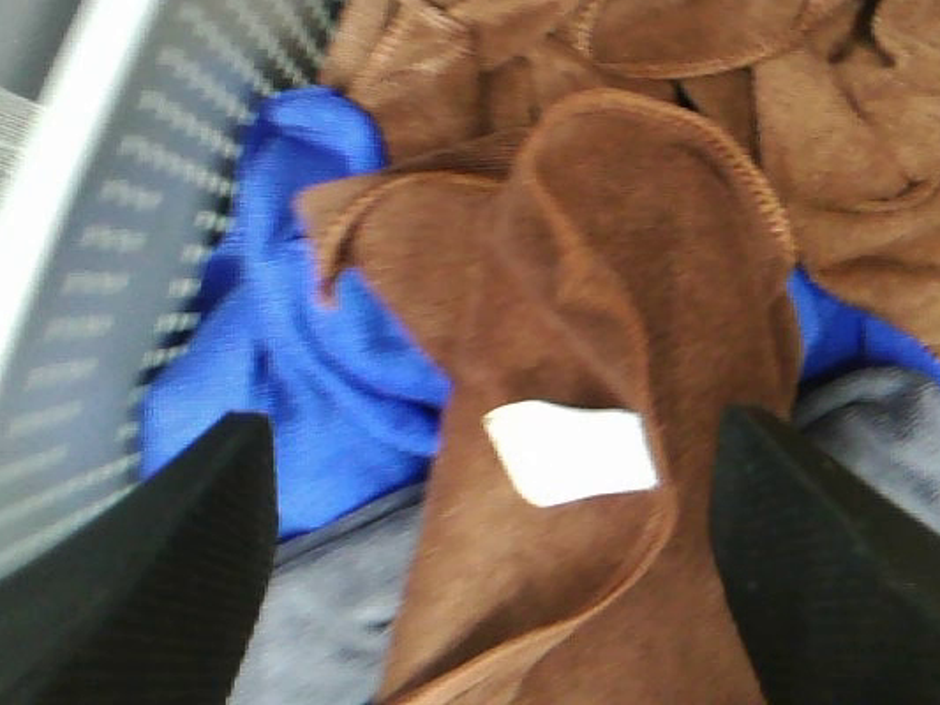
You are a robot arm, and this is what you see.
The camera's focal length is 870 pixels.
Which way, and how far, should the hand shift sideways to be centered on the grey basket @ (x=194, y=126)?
0.070 m left.

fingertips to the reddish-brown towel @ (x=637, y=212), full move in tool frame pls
It needs 0.039 m right, 0.001 m up and 0.108 m forward.

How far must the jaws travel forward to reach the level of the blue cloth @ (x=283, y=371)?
0.111 m forward.

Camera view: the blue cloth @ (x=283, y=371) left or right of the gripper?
From what I can see, left.

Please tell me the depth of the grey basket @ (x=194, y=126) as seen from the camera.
The grey basket @ (x=194, y=126) sits about 0.213 m away.

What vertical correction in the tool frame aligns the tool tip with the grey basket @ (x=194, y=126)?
0.024 m up in the wrist view.

